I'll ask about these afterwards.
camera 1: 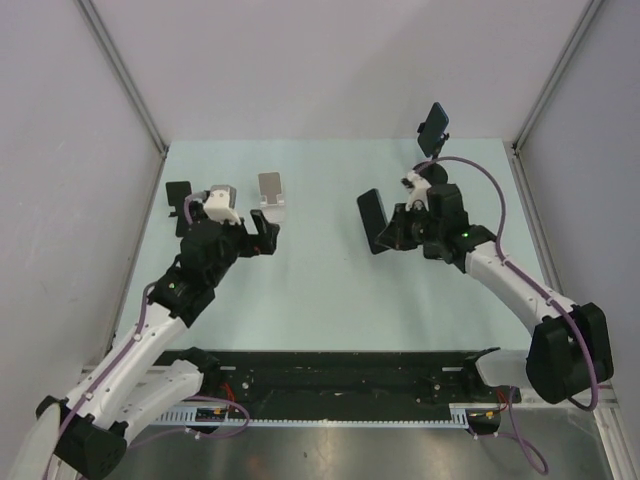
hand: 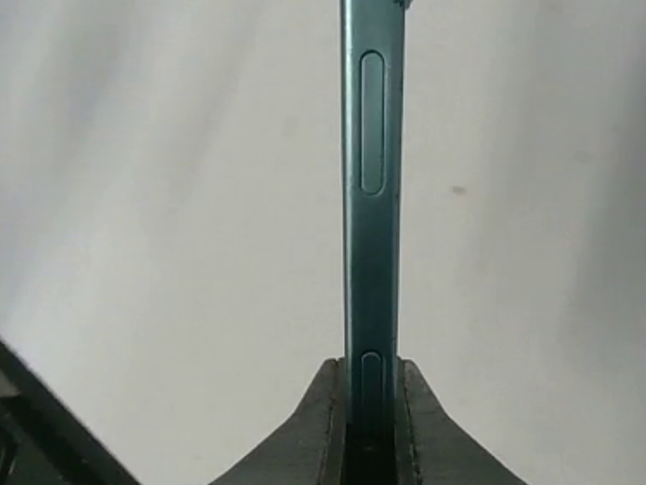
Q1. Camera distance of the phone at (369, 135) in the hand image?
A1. 93 mm

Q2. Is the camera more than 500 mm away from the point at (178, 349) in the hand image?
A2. nope

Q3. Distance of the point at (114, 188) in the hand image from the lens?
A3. 437 mm

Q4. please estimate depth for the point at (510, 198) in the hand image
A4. 284 mm

